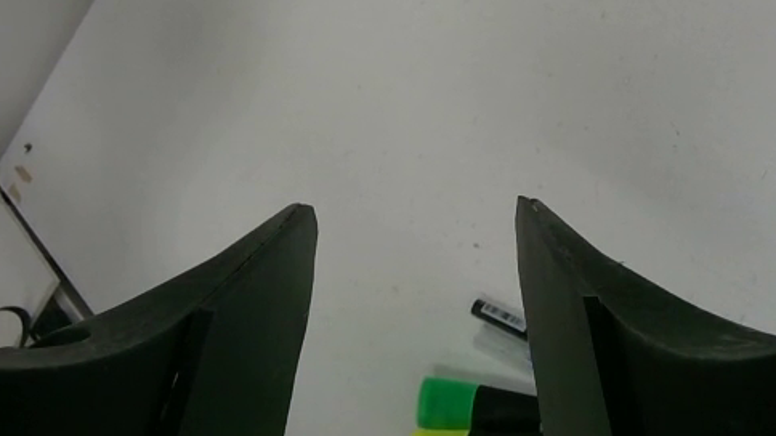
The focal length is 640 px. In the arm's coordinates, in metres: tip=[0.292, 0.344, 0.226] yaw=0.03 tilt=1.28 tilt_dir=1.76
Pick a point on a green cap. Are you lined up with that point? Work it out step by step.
Green cap: pixel (446, 399)
Spot straight below the gripper: (608, 297)
Offset right in the picture ≈ -0.083 m
Offset up in the picture ≈ -0.048 m
Picture right, in the arm's axes = (cos(yaw), sin(yaw)) = (cos(0.03), sin(0.03)) = (1.000, 0.030)
Picture up, in the arm's axes = (-sin(yaw), cos(yaw)) = (-0.030, 1.000)
Move = offset right · picture right + offset up · picture up = -0.083 · (1.000, 0.030) + (-0.048) · (-0.030, 1.000) = (-0.082, -0.050) m
Goal = tip + move = (0.292, 0.344) + (-0.082, -0.050) = (0.210, 0.294) m
Distance to move = √((-0.082)² + (-0.050)²) = 0.096 m
Lined up (within 0.02 m)? 0.096 ≥ 0.02, so no
